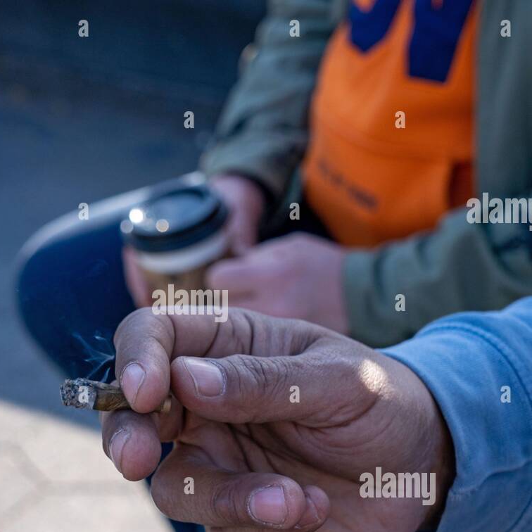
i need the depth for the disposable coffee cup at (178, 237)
128cm
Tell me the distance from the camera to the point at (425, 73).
132cm
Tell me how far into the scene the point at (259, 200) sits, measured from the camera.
155cm
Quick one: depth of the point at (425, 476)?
95cm
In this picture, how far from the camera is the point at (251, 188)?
155cm
